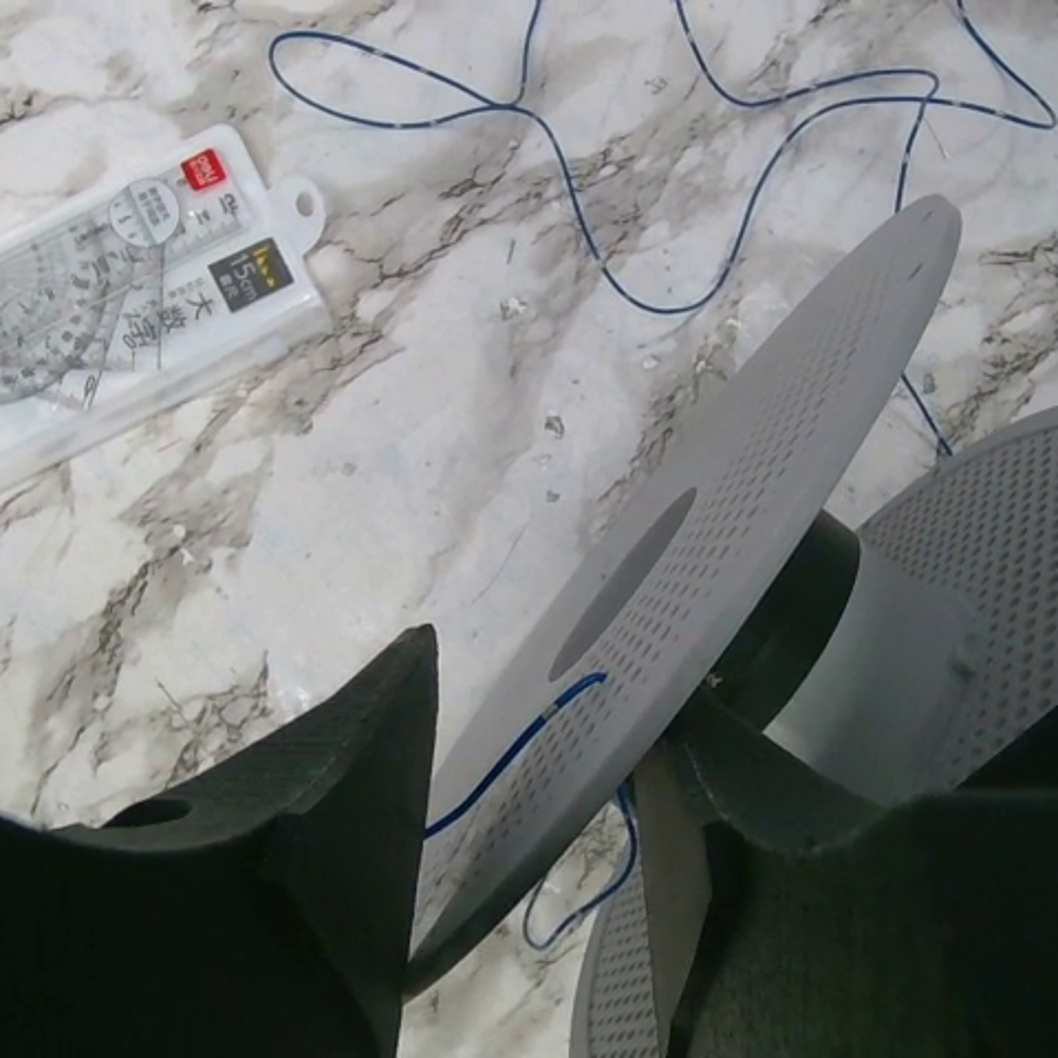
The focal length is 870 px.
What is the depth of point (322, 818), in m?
0.077
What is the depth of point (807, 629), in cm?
16.3
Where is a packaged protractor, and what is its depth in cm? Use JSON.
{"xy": [159, 285], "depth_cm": 30.5}
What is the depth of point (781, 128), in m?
0.317
